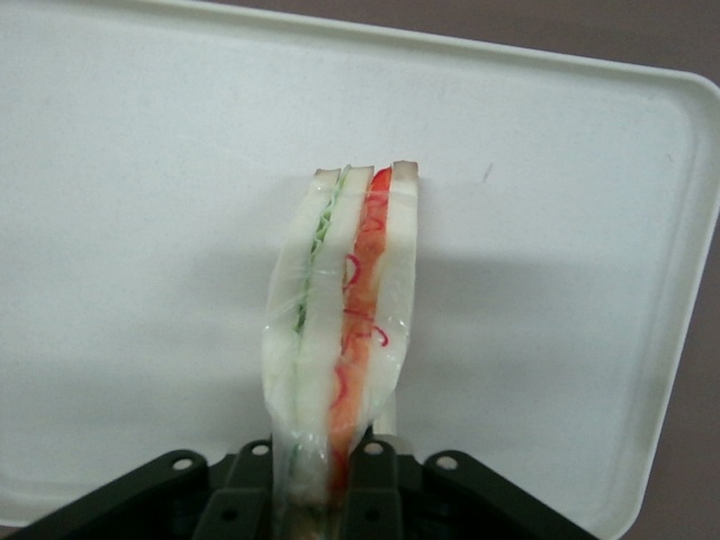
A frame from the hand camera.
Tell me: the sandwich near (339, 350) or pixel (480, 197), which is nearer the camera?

the sandwich near (339, 350)

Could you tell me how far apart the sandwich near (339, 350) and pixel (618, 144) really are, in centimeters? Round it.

about 19 centimeters

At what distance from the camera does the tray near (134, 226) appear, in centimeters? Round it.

about 21 centimeters

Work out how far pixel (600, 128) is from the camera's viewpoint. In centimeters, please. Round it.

about 22 centimeters

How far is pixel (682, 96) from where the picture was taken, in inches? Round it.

about 9 inches

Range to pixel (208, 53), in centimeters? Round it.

about 20 centimeters

